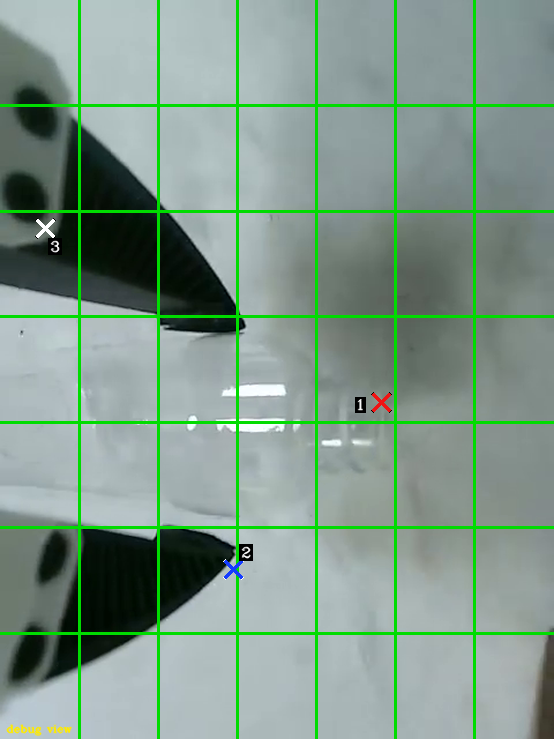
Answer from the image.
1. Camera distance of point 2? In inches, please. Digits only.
7.3
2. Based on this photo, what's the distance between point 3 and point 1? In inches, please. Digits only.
4.1
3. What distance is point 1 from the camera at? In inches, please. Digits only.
5.9
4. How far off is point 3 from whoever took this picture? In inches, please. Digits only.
2.9
